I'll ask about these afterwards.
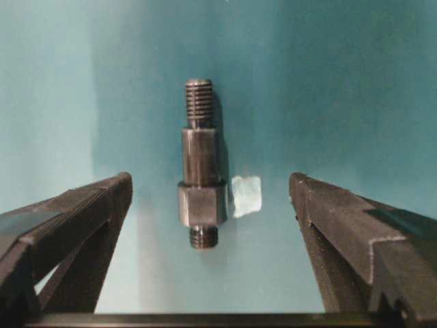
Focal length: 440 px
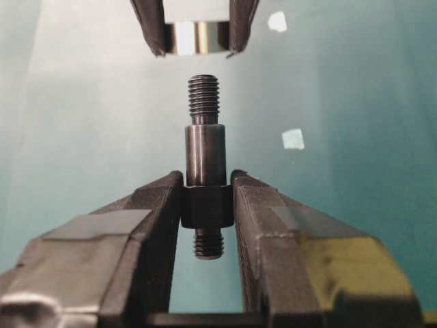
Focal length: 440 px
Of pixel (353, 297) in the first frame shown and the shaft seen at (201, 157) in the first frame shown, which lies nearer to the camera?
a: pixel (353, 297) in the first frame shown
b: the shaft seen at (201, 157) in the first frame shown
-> a
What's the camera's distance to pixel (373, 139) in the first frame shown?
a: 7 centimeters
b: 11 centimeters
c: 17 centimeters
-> c
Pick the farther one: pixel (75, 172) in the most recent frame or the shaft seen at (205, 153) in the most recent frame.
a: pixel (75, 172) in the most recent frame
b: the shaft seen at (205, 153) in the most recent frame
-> a
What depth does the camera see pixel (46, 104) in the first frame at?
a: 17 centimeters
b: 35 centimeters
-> a
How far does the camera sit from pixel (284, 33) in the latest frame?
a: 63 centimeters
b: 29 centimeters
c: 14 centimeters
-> b
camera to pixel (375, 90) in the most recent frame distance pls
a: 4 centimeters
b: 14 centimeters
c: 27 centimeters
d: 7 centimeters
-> c
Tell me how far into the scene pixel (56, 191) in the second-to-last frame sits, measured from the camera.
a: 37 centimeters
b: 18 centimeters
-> b
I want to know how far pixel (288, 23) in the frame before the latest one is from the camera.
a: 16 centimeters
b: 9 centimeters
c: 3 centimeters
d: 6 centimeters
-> a
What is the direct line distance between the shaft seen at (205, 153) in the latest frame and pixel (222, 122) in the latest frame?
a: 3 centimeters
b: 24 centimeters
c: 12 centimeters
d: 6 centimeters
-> c
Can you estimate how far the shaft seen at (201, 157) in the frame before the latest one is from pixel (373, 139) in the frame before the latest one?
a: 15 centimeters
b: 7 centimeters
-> b
